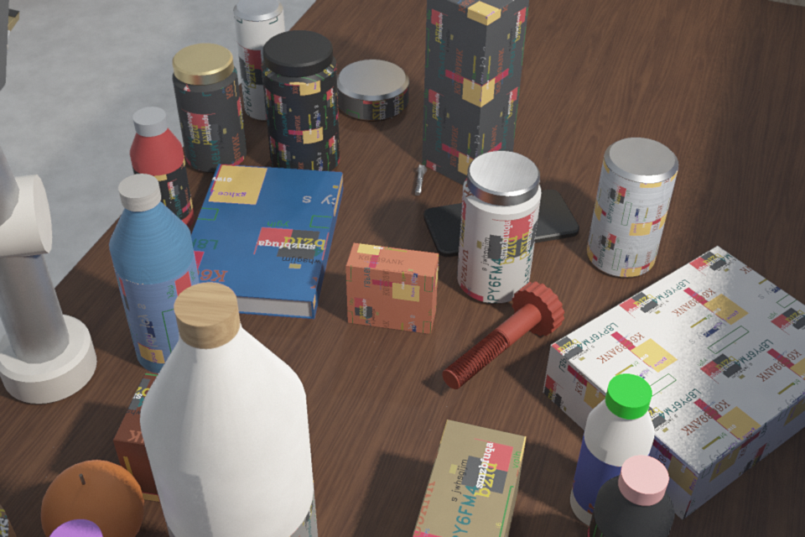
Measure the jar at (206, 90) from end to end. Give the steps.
True size ≈ 12.4 cm
Edges: (199, 44), (219, 164)
Size in the image = √((219 − 199)² + (164 − 44)²) = 122 px
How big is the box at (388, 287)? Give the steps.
True size ≈ 7.9 cm
Edges: (347, 282), (436, 294)
Size in the image = √((436 − 347)² + (294 − 282)²) = 90 px
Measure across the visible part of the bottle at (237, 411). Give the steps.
True size ≈ 8.6 cm
Edges: (140, 420), (305, 405)
Size in the image = √((305 − 140)² + (420 − 405)²) = 166 px
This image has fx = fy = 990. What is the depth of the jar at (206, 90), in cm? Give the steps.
Depth = focal length × true size ÷ size in the image = 990 × 12.4 ÷ 122 = 100.6 cm
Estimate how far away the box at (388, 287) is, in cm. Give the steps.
Depth = focal length × true size ÷ size in the image = 990 × 7.9 ÷ 90 = 86.9 cm
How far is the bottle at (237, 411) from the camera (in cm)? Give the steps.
Depth = focal length × true size ÷ size in the image = 990 × 8.6 ÷ 166 = 51.3 cm
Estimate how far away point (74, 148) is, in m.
2.450
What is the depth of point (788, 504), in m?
0.761
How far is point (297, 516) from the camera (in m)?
0.557
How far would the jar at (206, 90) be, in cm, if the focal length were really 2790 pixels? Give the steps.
Depth = focal length × true size ÷ size in the image = 2790 × 12.4 ÷ 122 = 283.6 cm
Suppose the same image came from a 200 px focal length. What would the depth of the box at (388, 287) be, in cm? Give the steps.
Depth = focal length × true size ÷ size in the image = 200 × 7.9 ÷ 90 = 17.6 cm
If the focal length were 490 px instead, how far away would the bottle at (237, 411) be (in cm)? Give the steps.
Depth = focal length × true size ÷ size in the image = 490 × 8.6 ÷ 166 = 25.4 cm
